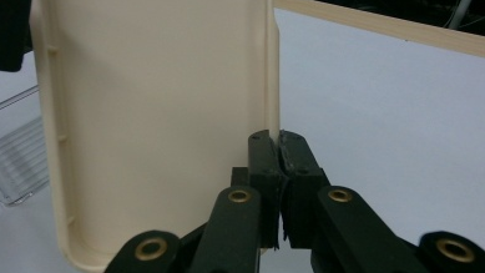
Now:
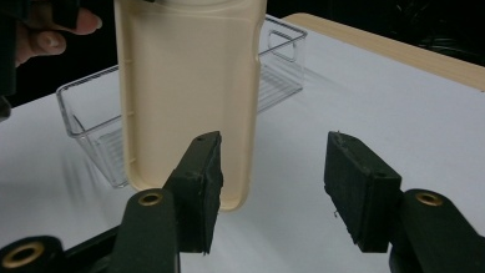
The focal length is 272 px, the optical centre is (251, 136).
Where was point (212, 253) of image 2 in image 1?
hidden
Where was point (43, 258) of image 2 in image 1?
on the gripper
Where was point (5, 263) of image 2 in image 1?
on the gripper
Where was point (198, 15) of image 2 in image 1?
out of view
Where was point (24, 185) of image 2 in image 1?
out of view
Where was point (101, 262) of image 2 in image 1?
on the gripper
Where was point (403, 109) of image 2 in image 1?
[338, 66]
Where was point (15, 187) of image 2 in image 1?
out of view
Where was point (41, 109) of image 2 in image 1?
out of view
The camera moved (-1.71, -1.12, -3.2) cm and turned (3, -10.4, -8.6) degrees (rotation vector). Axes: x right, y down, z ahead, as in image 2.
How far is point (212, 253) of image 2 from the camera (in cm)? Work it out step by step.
In image 1: hidden, so can't triangulate
Depth ≈ 20.5 cm
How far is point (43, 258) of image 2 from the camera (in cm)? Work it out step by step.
In image 1: it moves with the camera, so can't triangulate
Depth ≈ 5.3 cm
